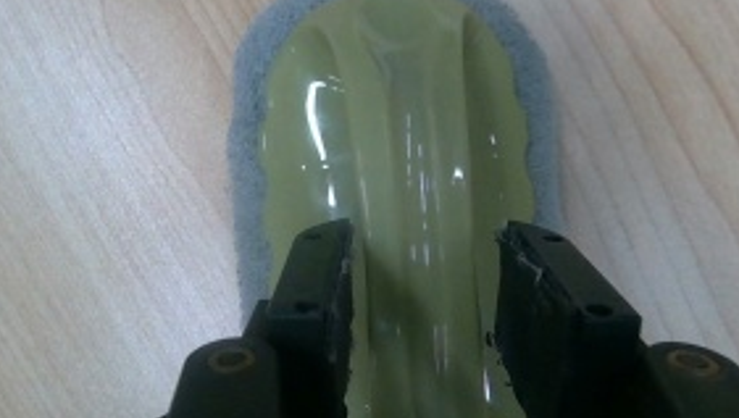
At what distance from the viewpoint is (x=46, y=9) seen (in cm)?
15.6

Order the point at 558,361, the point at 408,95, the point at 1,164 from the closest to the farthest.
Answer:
the point at 558,361, the point at 408,95, the point at 1,164

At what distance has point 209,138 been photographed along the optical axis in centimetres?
15.7

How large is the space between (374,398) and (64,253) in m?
0.105

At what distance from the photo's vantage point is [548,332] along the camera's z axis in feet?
0.256

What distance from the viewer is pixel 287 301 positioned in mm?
77

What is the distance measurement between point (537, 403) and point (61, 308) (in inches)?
5.18

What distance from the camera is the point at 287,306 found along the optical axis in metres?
0.075

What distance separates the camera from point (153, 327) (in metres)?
0.156

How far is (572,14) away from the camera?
0.528ft

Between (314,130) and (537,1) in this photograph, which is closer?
(314,130)

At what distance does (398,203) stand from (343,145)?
14 mm

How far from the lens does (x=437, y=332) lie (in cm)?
9.5

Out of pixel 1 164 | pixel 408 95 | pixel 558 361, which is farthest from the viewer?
pixel 1 164

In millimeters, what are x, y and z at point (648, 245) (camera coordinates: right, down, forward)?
(79, 11, 161)

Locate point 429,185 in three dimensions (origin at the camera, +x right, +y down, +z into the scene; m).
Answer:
(0.010, -0.004, 0.094)

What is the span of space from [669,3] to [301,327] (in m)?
0.147

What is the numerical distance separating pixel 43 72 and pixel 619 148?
15.9 cm

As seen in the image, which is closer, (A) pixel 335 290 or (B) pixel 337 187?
(A) pixel 335 290

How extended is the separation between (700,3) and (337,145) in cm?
12.5

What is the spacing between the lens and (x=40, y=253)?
0.155 m

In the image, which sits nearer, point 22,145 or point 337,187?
point 337,187

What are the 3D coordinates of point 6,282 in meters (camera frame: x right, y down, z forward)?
(-0.099, 0.020, 0.154)
